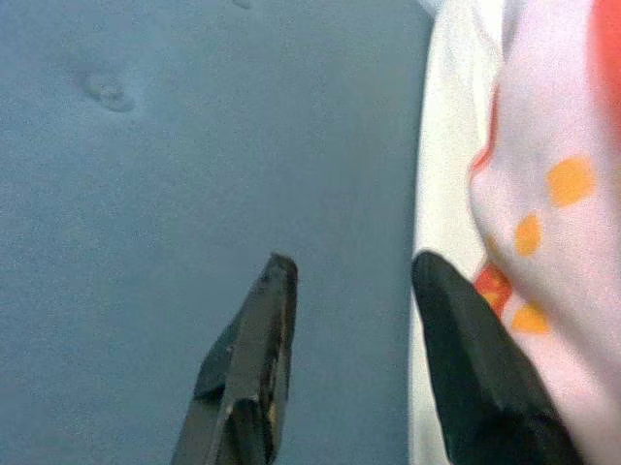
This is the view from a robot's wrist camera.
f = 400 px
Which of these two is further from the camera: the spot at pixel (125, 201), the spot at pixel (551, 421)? The spot at pixel (125, 201)
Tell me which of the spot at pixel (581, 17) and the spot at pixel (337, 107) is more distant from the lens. The spot at pixel (337, 107)
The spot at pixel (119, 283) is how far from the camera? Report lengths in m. About 0.195 metres
